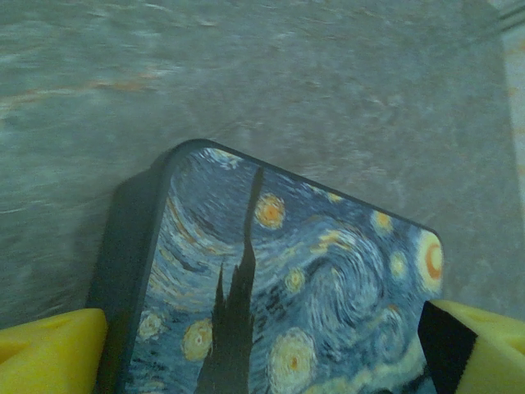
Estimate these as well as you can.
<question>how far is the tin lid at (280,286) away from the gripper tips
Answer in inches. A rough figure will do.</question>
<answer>1</answer>
